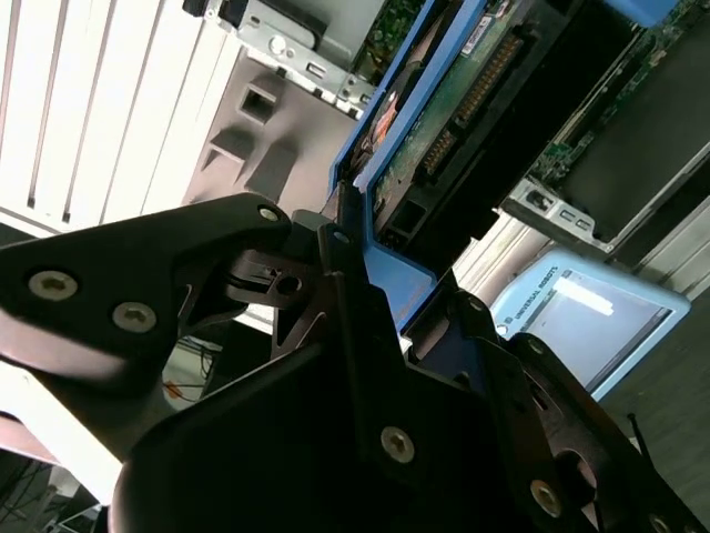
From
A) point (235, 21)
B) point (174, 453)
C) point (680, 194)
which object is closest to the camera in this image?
point (174, 453)

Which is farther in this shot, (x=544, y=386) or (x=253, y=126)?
(x=253, y=126)

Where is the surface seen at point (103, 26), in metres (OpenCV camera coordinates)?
(-0.234, -0.223, 0.407)

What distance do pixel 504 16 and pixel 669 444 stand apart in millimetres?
2495

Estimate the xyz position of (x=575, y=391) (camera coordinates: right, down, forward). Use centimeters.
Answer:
(5.6, 3.2, 10.9)

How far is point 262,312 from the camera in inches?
22.86

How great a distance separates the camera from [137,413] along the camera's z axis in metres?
0.07

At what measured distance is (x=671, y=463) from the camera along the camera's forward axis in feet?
6.69

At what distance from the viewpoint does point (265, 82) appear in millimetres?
413

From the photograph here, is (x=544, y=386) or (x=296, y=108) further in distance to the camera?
(x=296, y=108)

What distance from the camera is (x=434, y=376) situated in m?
0.09

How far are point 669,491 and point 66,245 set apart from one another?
126mm

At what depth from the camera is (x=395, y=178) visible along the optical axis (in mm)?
142

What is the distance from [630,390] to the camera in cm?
181.9

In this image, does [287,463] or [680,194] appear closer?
[287,463]

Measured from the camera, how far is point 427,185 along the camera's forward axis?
0.13m

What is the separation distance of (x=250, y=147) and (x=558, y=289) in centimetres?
38.3

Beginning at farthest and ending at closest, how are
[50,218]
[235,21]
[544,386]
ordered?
[50,218], [235,21], [544,386]

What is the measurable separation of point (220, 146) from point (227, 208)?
35.0 cm

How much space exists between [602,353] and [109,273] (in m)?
0.64

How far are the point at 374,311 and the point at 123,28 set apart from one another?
1.476 feet

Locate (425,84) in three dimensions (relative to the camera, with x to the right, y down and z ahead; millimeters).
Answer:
(23, -58, 141)

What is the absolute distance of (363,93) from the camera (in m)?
0.28
